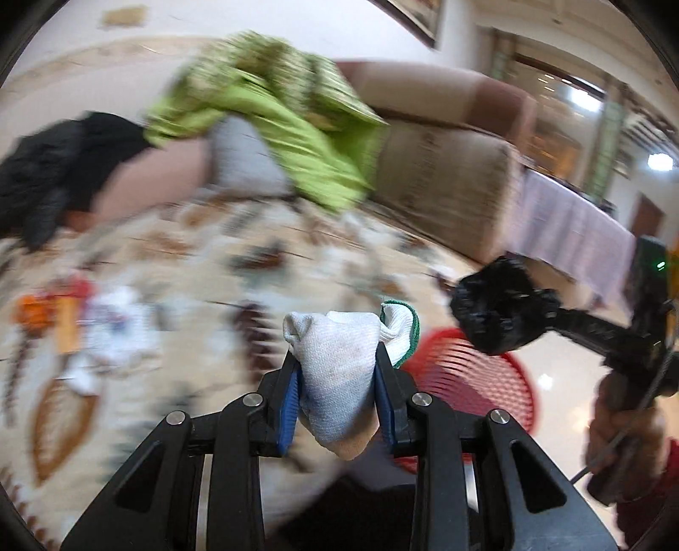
depth from camera for pixel (340, 84)
Use centimeters. It's 65.7 cm away.
Depth of pixel (496, 166) from the viewer? Use centimeters. Estimated at 50.0 cm.
Where along the depth axis is pixel (446, 283), counting from the camera? Use centimeters. It's roughly 48.5 cm from the lens.
Between pixel (340, 84) and pixel (419, 413), what's the distance? Use centimeters. Just about 89.4 cm.
Determine the additional camera distance of pixel (296, 486) over pixel (419, 413). Use centimeters. It's 11.2 cm farther away.
Please report the distance between the lens and pixel (380, 132). Use centimeters. The depth is 72.7 cm.
More than 30 cm between the camera and pixel (232, 87)? yes
